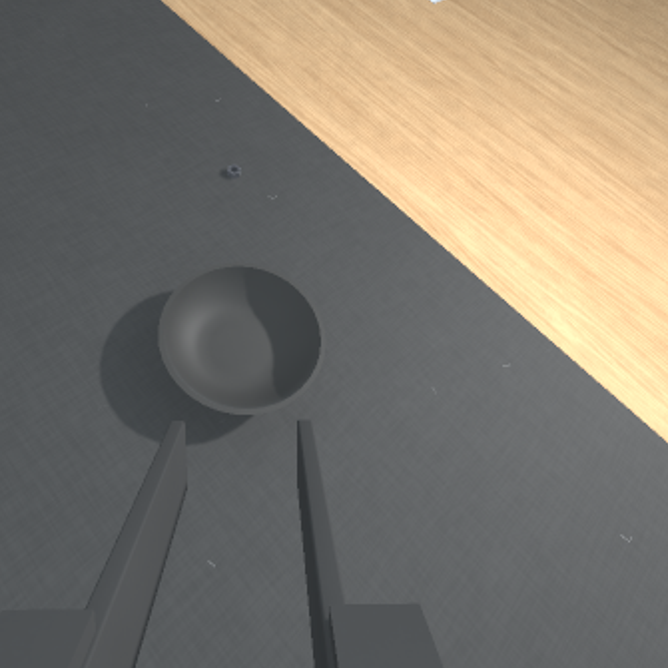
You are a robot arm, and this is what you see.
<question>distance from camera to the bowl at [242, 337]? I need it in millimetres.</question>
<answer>Roughly 291 mm</answer>
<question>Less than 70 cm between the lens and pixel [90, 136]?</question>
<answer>Yes</answer>
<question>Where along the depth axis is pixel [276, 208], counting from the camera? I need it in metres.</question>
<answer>Roughly 0.350 m</answer>
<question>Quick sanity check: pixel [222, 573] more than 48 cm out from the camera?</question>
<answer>No</answer>
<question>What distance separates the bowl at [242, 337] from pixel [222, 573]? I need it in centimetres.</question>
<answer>Roughly 12.7 cm</answer>
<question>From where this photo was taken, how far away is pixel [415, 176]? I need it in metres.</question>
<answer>Roughly 1.453 m</answer>
